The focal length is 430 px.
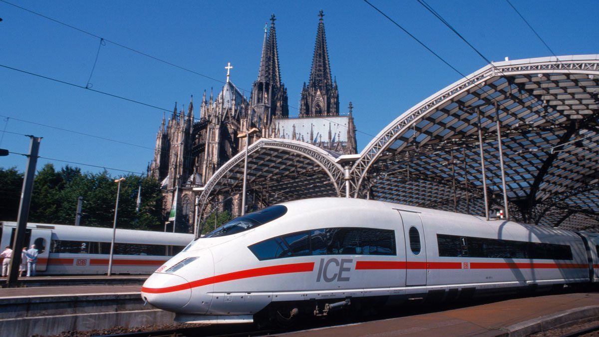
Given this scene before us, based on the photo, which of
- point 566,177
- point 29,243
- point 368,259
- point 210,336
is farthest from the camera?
point 566,177

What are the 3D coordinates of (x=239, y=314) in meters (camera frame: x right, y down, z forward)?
(-1.31, 3.19, 9.38)

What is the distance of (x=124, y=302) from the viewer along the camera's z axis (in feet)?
38.6

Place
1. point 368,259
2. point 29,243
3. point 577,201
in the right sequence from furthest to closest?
1. point 577,201
2. point 29,243
3. point 368,259

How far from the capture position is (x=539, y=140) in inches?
1433

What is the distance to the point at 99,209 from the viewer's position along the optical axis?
5194cm

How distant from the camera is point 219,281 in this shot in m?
9.11

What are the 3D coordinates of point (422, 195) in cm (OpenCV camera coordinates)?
(1556, 342, 5456)

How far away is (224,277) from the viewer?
30.1 feet

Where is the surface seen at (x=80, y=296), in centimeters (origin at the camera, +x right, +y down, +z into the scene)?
(-562, 328, 1102)

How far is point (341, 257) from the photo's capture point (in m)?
10.7

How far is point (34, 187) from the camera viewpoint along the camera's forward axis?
177ft

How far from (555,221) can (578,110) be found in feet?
156

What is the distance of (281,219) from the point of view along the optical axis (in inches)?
406

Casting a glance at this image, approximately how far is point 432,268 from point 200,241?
22.9ft

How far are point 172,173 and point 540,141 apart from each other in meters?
58.9

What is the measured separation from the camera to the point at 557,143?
118 feet

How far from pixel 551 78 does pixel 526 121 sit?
26.8ft

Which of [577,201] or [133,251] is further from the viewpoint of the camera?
[577,201]

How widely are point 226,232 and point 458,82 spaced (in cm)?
2345

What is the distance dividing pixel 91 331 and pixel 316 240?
19.6 feet

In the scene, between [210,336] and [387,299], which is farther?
[387,299]
